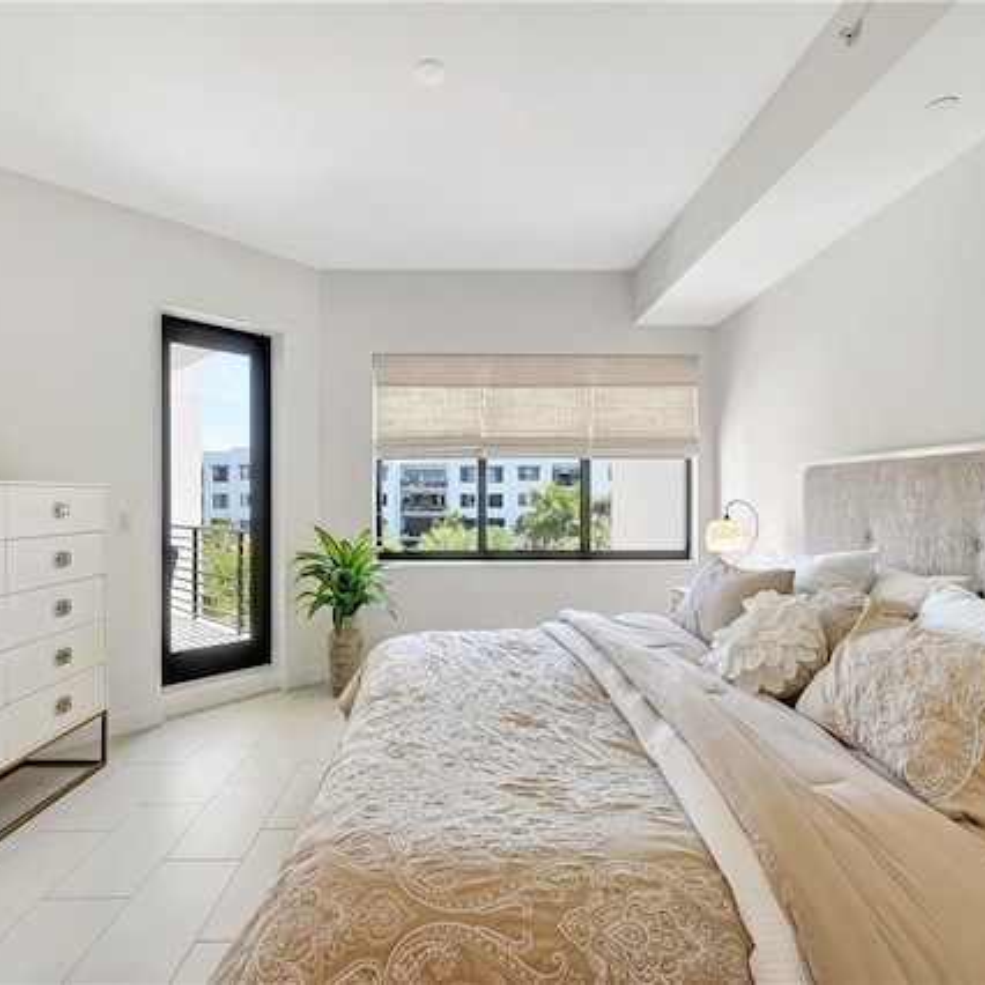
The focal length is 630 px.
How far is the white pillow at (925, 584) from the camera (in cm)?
189.9
